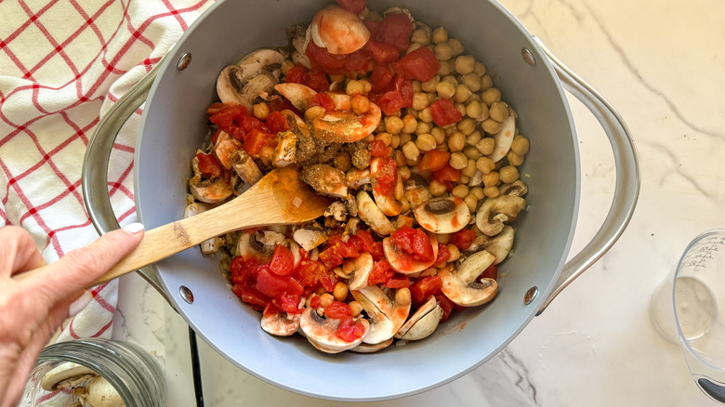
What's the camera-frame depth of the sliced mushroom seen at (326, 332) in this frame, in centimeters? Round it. 44 centimeters
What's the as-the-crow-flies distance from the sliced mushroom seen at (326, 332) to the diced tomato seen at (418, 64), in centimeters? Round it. 18 centimeters
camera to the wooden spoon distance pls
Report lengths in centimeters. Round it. 42 centimeters
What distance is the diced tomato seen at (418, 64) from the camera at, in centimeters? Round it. 46 centimeters
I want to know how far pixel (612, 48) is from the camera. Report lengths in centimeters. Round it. 50 centimeters
